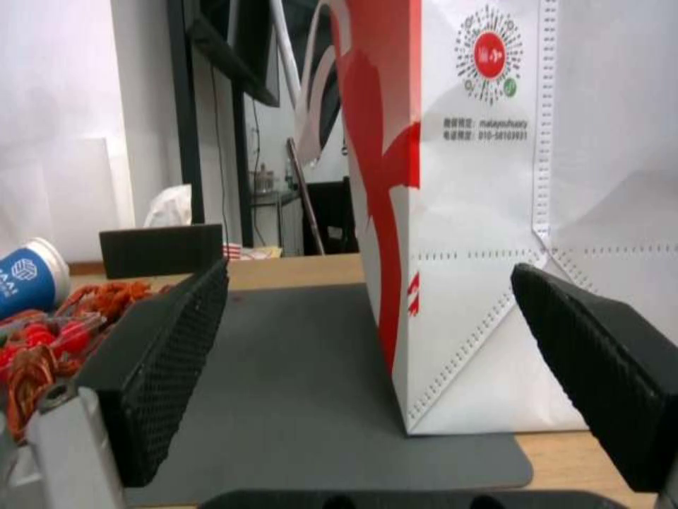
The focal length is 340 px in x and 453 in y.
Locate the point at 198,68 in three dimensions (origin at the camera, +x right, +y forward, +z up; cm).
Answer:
(-43.8, 106.1, 44.1)

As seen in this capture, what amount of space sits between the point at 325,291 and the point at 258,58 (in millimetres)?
948

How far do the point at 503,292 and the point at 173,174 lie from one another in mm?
1030

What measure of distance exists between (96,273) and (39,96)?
1.092ft

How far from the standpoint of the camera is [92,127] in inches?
31.63

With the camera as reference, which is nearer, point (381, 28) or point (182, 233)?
point (381, 28)

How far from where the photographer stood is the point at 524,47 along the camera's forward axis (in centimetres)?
21.6

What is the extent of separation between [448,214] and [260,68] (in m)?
1.247

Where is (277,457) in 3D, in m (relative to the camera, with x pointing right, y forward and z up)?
(-0.043, 0.241, -0.106)

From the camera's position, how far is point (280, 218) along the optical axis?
1943 millimetres

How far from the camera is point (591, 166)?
8.72 inches

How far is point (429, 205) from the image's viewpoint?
8.91 inches

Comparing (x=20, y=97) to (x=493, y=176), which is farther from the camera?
(x=20, y=97)

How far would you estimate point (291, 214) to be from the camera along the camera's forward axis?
2.316 m

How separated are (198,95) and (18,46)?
40.8 cm

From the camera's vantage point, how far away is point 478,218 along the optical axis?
22.8 centimetres

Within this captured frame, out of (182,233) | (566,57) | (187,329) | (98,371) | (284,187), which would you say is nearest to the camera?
(98,371)

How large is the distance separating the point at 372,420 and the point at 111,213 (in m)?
0.787

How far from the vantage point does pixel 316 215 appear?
284.2 cm

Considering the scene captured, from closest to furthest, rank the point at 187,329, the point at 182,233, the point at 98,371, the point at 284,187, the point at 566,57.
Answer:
1. the point at 98,371
2. the point at 187,329
3. the point at 566,57
4. the point at 182,233
5. the point at 284,187

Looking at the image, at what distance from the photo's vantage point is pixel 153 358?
0.250 ft

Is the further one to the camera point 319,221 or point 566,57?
point 319,221

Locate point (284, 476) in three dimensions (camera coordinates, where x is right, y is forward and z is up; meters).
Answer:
(-0.036, 0.225, -0.108)
